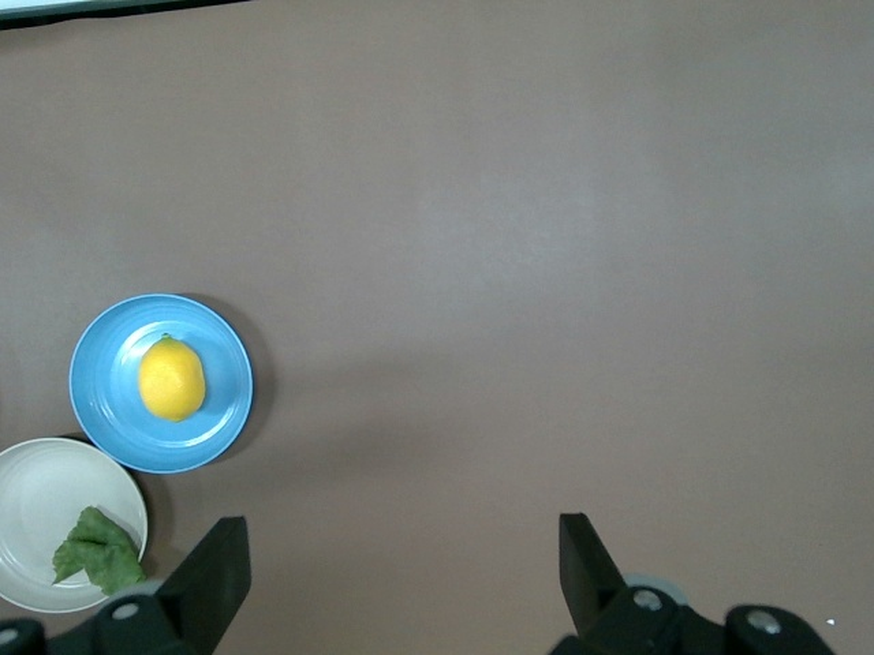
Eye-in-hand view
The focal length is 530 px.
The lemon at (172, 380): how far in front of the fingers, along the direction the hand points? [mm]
~368mm.
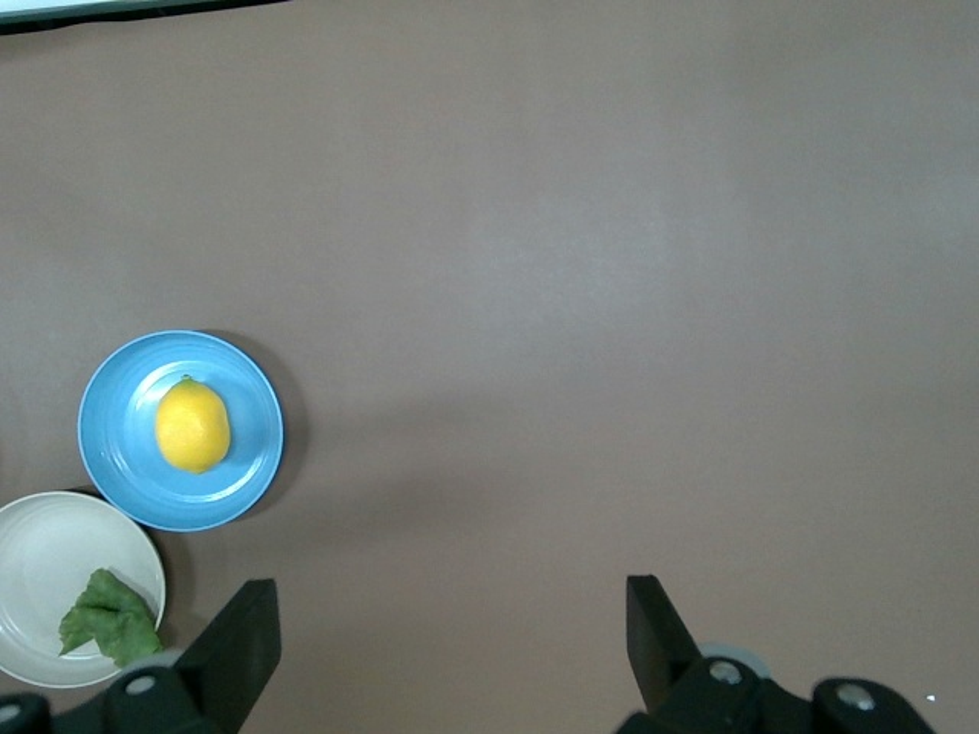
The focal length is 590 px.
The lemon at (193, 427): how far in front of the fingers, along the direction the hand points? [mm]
~368mm.
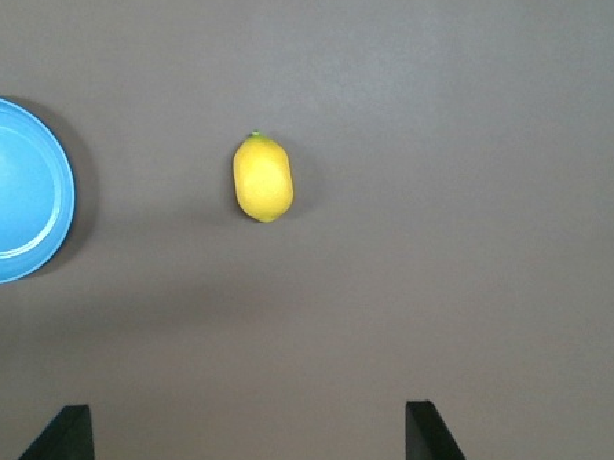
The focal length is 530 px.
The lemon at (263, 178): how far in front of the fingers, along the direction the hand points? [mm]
~360mm.
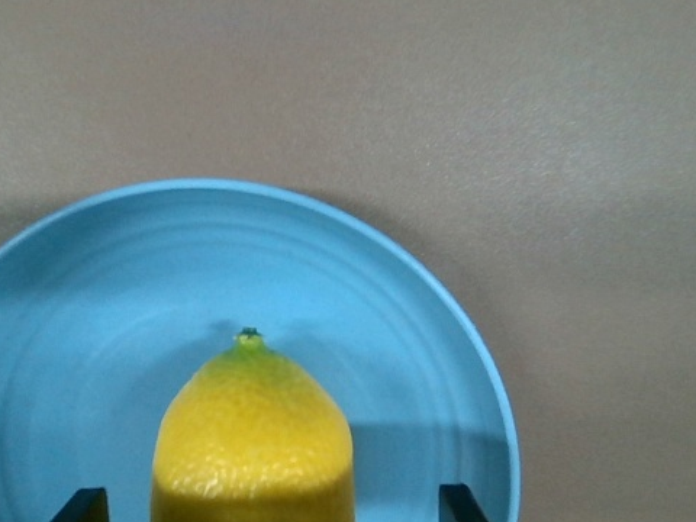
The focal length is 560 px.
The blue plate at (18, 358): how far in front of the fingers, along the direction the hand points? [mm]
~21mm.
